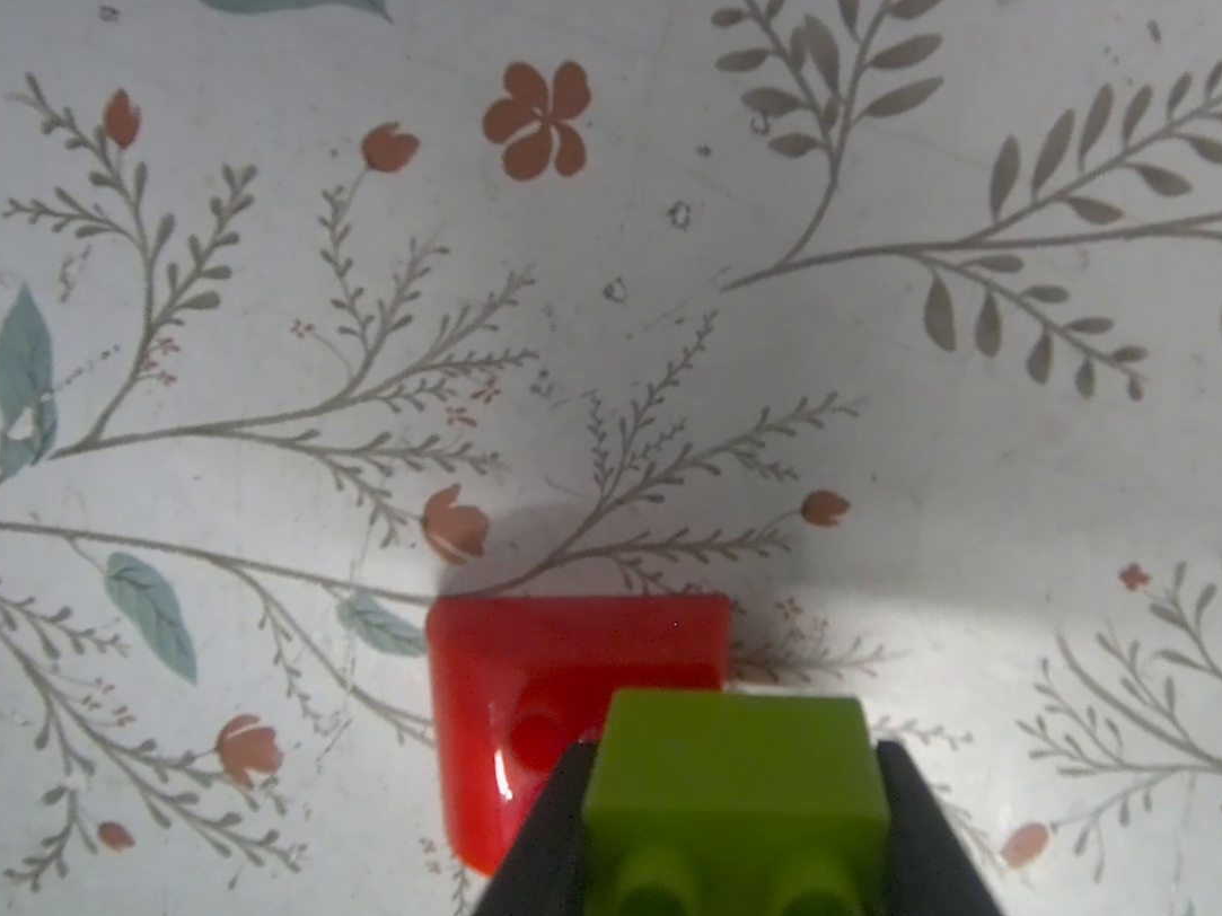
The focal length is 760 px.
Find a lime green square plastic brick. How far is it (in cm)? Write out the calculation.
Location: (732, 794)
Endpoints: (587, 858), (884, 858)
Apparent size = 884 - 587 = 297 px
Actual size ~ 2.9 cm
Depth = focal length * actual size / apparent size = 760 * 2.9 / 297 = 7.4 cm
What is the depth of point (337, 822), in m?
0.13
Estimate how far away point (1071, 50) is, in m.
0.11
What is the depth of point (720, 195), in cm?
11.3
